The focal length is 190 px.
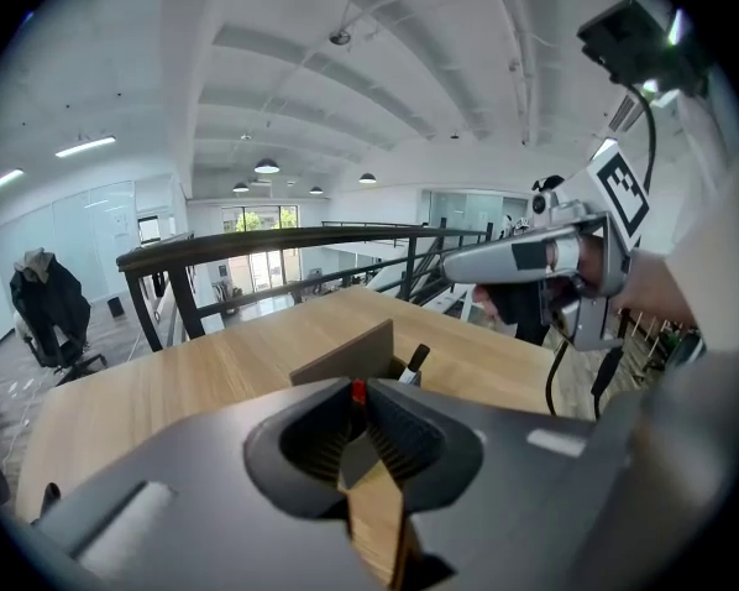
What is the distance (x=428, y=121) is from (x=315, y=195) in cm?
465.7

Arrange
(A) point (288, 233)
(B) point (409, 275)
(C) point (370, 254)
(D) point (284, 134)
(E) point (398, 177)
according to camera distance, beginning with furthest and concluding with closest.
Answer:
(C) point (370, 254) > (E) point (398, 177) > (D) point (284, 134) > (B) point (409, 275) > (A) point (288, 233)

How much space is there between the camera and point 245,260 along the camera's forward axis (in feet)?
21.91

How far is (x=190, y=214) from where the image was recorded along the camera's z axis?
4.21 metres

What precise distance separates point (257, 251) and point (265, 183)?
6501 mm

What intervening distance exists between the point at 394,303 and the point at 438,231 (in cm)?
124.1

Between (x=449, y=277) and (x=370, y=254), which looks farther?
(x=370, y=254)

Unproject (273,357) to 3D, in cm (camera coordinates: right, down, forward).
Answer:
(-21.6, 14.4, 38.3)

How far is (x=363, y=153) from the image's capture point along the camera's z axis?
17.658 feet

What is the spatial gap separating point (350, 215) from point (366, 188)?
117.3 centimetres

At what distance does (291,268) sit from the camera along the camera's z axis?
7.41 metres

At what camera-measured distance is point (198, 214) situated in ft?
14.41

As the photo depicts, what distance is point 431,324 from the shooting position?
561 millimetres

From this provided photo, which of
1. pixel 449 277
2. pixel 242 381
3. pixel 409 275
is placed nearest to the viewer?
pixel 449 277

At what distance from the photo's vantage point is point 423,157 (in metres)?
4.57

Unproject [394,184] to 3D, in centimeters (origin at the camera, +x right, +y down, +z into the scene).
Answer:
(83.2, -348.9, 533.1)

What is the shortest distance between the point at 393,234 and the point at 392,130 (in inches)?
195.94

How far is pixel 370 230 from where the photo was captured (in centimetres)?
97.6

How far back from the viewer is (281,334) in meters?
0.47

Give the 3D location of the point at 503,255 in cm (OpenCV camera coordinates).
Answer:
(9.6, -2.8, 11.7)

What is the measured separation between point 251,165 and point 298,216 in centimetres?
249.3

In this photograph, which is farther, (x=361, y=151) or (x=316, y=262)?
(x=316, y=262)

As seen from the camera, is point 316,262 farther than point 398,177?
Yes
